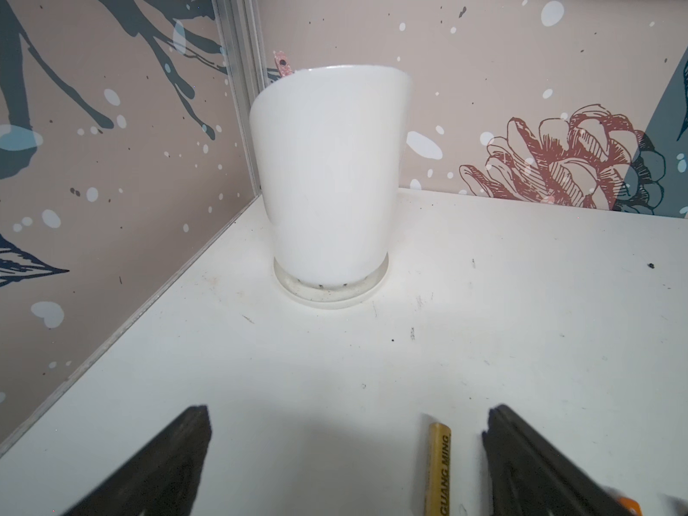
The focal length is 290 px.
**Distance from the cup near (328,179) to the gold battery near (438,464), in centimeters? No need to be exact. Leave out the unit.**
18

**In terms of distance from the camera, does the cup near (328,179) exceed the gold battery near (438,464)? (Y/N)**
Y

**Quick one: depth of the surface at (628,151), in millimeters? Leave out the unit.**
423

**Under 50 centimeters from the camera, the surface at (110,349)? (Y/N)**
Y

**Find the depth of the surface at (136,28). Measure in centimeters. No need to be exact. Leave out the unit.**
31

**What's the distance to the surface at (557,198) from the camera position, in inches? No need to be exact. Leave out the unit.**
19

